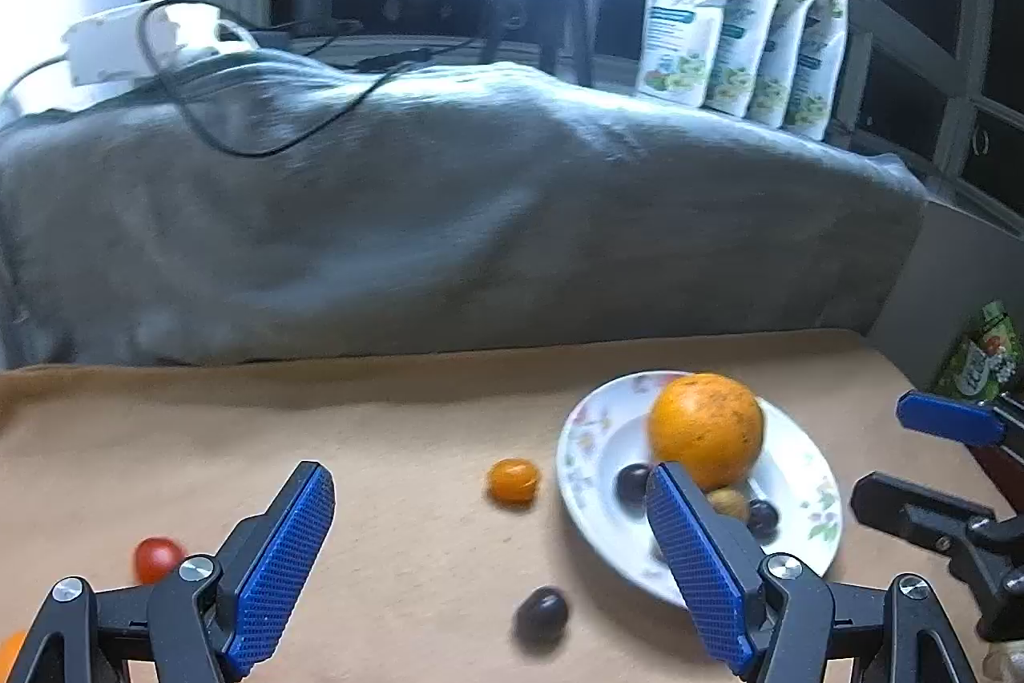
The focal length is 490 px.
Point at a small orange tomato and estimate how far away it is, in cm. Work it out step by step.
Location: (515, 478)
Edge pixels: (487, 481), (538, 481)
Apparent span = 538 - 487 = 51 px
Physical span ≈ 2.8 cm
Distance = focal length × physical span / apparent span = 490 × 2.8 / 51 = 26.9 cm
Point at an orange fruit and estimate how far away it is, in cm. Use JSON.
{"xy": [707, 420], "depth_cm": 24.6}
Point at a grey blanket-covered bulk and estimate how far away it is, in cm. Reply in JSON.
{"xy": [501, 203], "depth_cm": 27.5}
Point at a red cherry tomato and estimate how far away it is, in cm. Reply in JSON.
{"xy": [159, 558], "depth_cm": 17.7}
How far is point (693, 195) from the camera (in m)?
0.303
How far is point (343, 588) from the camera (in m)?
0.208
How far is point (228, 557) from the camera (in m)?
0.074
